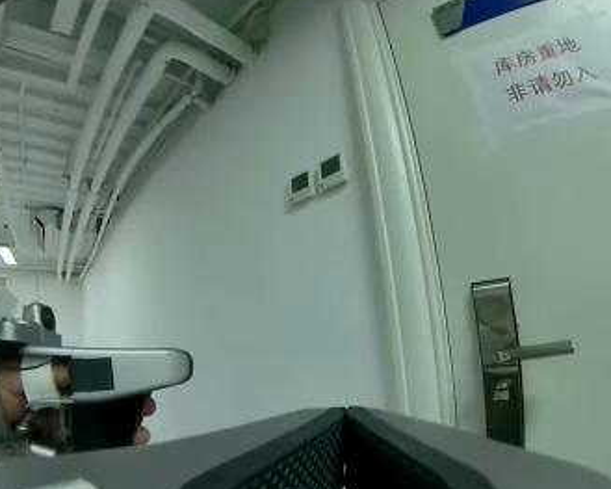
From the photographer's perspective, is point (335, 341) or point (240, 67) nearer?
point (335, 341)

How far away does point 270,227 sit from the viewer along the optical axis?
871 millimetres

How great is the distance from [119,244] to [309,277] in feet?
7.89

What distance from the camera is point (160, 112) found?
1502mm

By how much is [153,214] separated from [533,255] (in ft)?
6.29

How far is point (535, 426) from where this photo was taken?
33.1cm

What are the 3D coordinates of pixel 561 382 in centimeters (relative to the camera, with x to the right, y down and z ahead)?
(42.6, 22.7, 31.9)

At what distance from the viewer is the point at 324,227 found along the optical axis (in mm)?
718

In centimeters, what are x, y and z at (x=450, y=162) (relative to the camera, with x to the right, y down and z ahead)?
(28.6, -17.1, 51.0)

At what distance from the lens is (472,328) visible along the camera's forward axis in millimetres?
442

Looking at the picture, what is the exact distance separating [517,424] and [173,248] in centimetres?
152.1

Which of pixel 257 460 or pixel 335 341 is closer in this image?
pixel 257 460

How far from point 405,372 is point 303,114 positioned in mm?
763

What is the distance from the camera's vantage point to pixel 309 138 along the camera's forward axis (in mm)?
798

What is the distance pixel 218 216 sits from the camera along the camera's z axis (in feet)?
3.64

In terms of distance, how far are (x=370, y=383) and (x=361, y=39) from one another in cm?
89.5

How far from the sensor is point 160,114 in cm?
149.3

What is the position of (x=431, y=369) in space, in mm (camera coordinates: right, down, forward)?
(242, 242, 474)

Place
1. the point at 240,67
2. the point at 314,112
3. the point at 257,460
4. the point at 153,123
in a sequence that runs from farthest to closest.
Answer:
the point at 153,123 → the point at 240,67 → the point at 314,112 → the point at 257,460

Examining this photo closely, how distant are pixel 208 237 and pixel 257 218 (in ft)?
1.07

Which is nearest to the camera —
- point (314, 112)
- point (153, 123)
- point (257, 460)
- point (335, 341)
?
point (257, 460)

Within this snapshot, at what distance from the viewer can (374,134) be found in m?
0.62

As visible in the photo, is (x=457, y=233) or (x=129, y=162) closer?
(x=457, y=233)
